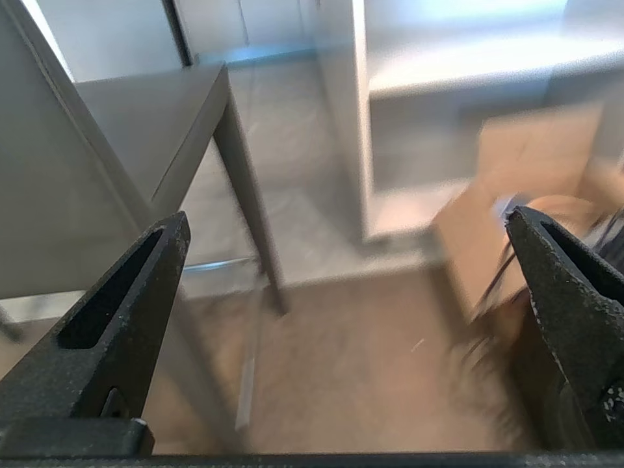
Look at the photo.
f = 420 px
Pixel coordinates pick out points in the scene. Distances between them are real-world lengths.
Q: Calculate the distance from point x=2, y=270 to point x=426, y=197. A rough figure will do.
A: 87 cm
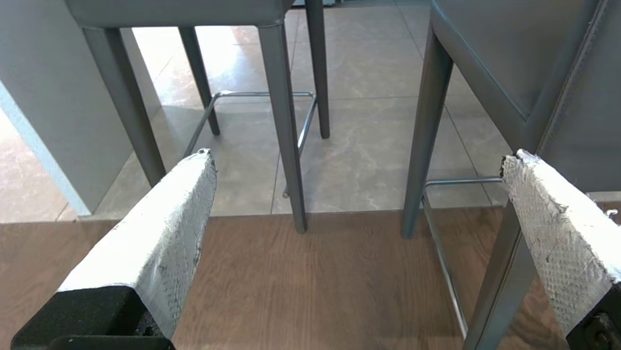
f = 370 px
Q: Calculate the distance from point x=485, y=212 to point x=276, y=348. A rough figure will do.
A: 63 cm
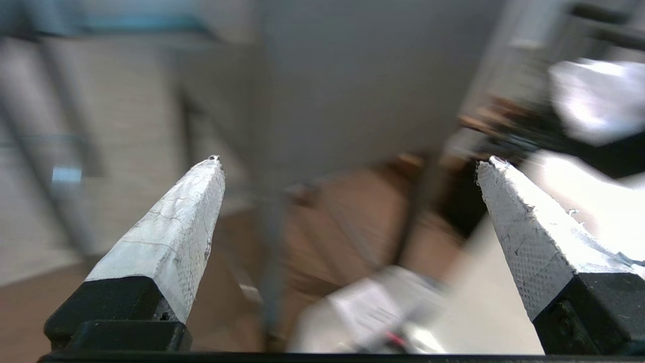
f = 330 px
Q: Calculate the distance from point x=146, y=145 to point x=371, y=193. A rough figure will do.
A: 89 cm
